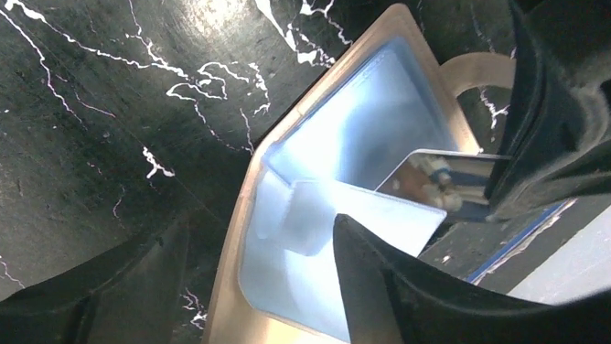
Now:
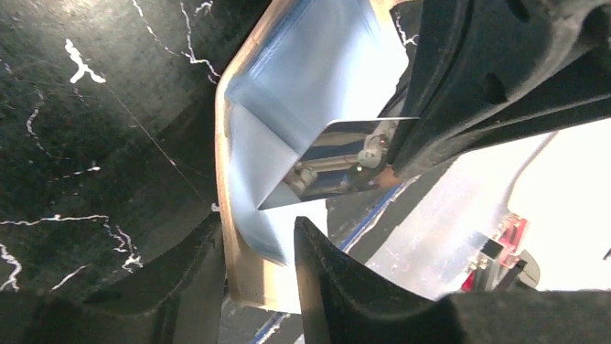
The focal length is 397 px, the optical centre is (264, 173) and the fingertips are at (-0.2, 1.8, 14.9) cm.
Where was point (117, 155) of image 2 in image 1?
[185, 231]
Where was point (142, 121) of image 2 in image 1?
[206, 204]
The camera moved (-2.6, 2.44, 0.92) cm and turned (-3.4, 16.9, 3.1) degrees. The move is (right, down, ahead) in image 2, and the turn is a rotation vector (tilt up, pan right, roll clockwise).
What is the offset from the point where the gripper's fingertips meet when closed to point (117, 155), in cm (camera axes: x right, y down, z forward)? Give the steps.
In image 1: (185, 231)
Lens distortion: small
Corrected for the turn = (185, 231) rotated by (3.4, -16.9, -3.1) degrees = (56, 220)
Parallax in y = 220 − 155 = 65 px
Pixels from centre = 220 − 173 = 47 px
Depth = (focal length × move down − pixels from centre × move ahead) / parallax = (397 × 2.44 − 47 × 0.92) / 65 = (968.68 − 43.24) / 65 = 925.44 / 65 = 14.2 cm
Right of the camera = (x − centre x) × depth / focal length = (117 − 264) × 14.2 / 397 = -5.3 cm
Down from the camera = (y − centre y) × depth / focal length = (155 − 173) × 14.2 / 397 = -0.6 cm
From the fingertips = (right, down, depth) − fingertips = (-5.3, -0.6, 14.2) − (-0.2, 1.8, 14.9) = (-5.1, -2.4, -0.7) cm
Would closing now pinch that exact spot? no
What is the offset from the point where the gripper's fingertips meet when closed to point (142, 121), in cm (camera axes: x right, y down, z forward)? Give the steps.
In image 1: (206, 204)
Lens distortion: small
Corrected for the turn = (206, 204) rotated by (3.4, -16.9, -3.1) degrees = (79, 189)
Parallax in y = 189 − 121 = 68 px
Pixels from centre = 189 − 173 = 16 px
Depth = (focal length × move down − pixels from centre × move ahead) / parallax = (397 × 2.44 − 16 × 0.92) / 68 = (968.68 − 14.72) / 68 = 953.96 / 68 = 14.0 cm
Right of the camera = (x − centre x) × depth / focal length = (142 − 264) × 14.0 / 397 = -4.3 cm
Down from the camera = (y − centre y) × depth / focal length = (121 − 173) × 14.0 / 397 = -1.8 cm
From the fingertips = (right, down, depth) − fingertips = (-4.3, -1.8, 14.0) − (-0.2, 1.8, 14.9) = (-4.1, -3.6, -0.9) cm
Would closing now pinch that exact spot? no
